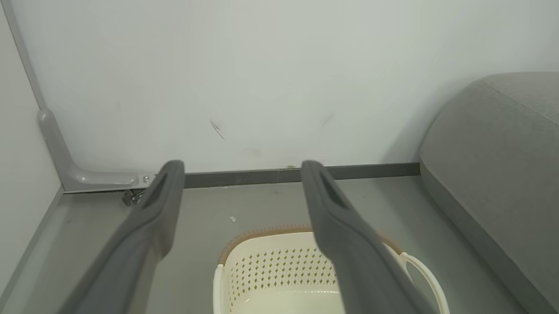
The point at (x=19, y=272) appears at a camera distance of 45 cm.
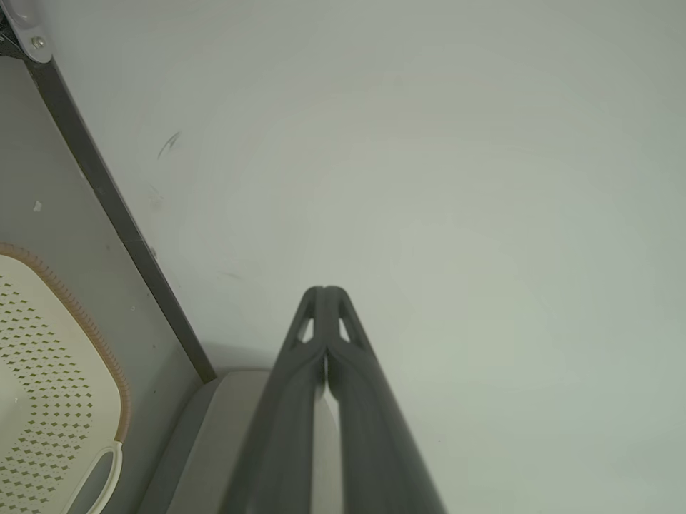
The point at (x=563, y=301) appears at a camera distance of 47 cm.
